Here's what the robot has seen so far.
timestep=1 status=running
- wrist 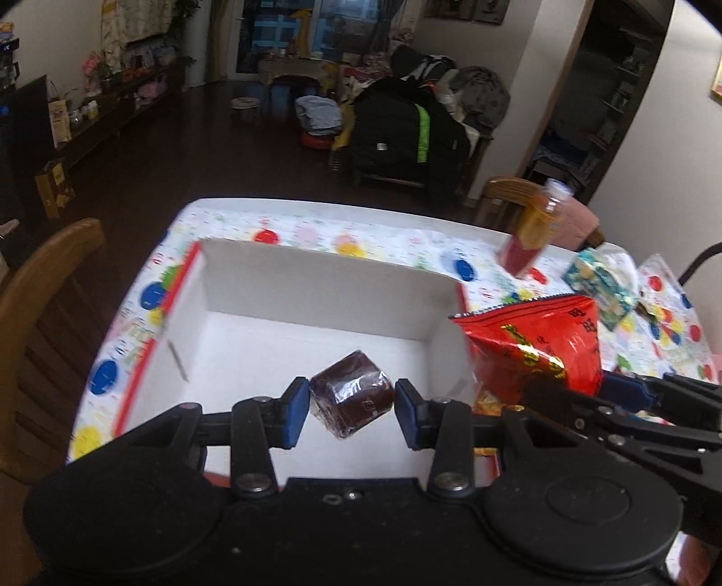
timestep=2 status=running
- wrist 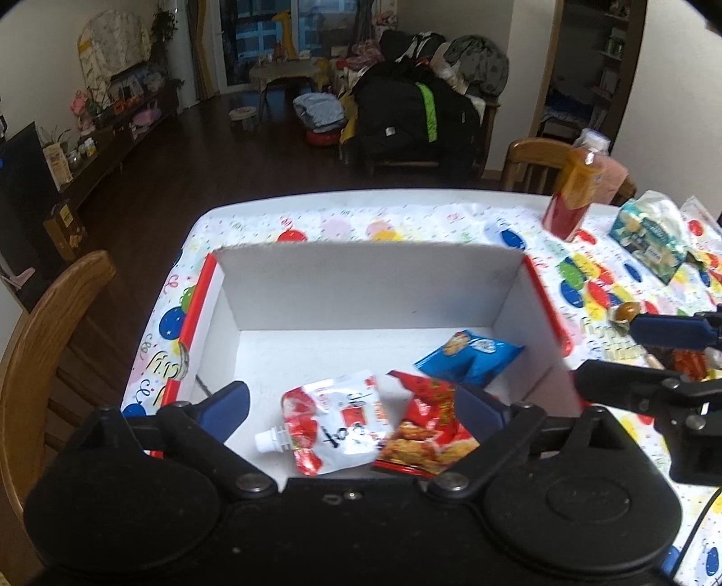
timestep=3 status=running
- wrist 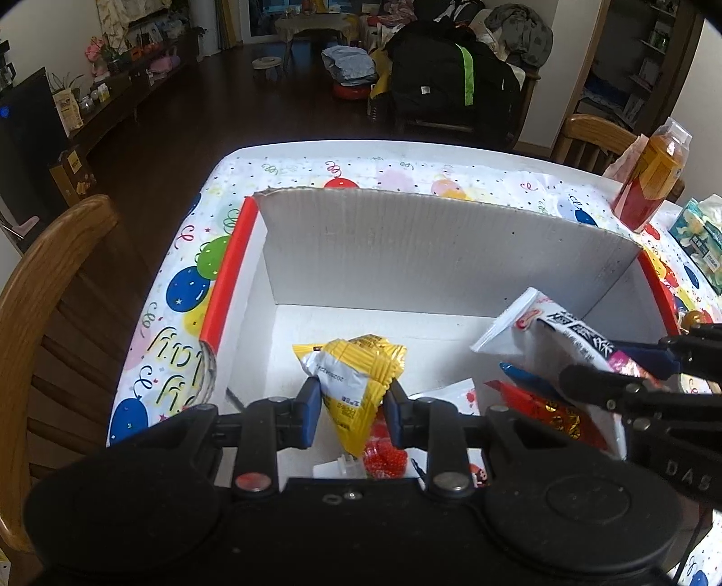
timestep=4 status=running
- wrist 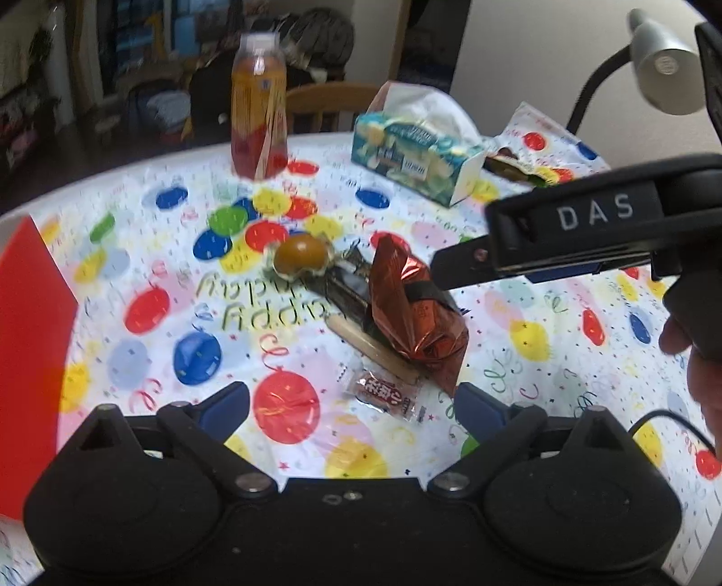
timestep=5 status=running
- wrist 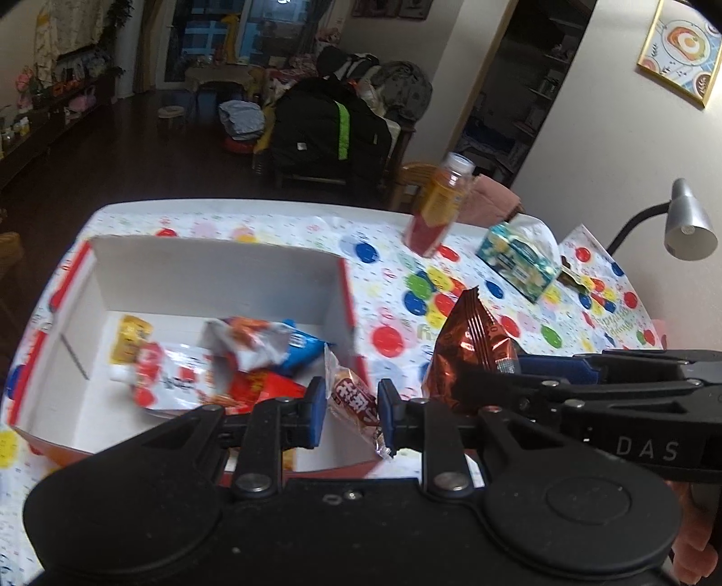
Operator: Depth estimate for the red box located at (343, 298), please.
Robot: The depth is 308 mm.
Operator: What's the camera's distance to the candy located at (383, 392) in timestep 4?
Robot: Roughly 222 mm from the viewpoint.
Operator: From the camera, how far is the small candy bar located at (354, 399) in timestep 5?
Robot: 141 mm or so.
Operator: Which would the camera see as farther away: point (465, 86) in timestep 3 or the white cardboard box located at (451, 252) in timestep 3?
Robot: That would be point (465, 86) in timestep 3.
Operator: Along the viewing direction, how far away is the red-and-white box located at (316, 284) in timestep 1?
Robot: Around 346 mm.
